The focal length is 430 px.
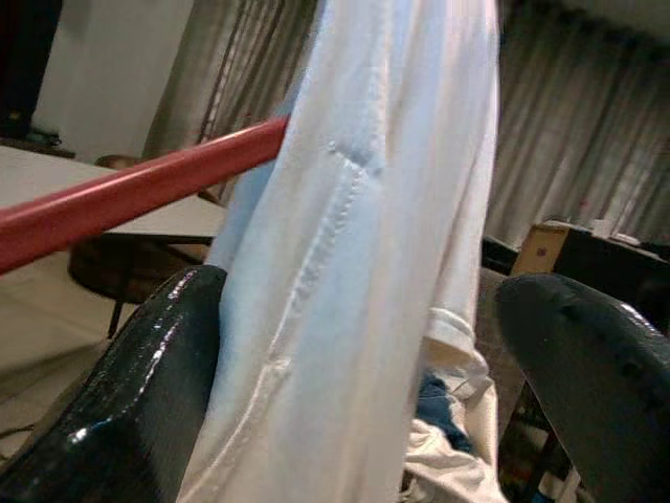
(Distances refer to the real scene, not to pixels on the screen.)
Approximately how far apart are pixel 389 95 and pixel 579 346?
0.225 feet

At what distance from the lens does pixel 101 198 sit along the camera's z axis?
0.068 m

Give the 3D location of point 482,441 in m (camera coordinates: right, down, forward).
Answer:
(0.179, 0.237, 0.512)

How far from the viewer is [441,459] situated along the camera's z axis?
0.383 meters

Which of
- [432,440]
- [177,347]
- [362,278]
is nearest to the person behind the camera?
[177,347]

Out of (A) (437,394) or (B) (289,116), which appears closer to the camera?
(B) (289,116)

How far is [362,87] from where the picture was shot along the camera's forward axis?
0.320ft

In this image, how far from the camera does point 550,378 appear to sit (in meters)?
0.083

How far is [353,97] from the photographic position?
0.316 feet

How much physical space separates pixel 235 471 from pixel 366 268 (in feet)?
0.159

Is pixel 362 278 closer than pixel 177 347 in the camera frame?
No

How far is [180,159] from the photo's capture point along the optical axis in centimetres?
7.7

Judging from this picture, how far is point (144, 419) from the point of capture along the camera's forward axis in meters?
0.058

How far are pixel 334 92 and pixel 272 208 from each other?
0.030m

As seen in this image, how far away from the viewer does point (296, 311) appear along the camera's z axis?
0.087m

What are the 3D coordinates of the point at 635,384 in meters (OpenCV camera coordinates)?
(0.044, 0.020, 0.062)

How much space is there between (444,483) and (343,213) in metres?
0.364

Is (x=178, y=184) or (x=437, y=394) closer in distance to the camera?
(x=178, y=184)

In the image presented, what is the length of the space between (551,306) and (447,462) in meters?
0.362

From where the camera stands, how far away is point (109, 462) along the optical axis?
0.054 m

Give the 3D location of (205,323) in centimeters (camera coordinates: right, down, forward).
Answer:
(-2.4, 1.4, 7.7)

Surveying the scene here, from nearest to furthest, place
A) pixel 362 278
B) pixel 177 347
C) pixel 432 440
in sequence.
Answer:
pixel 177 347 < pixel 362 278 < pixel 432 440
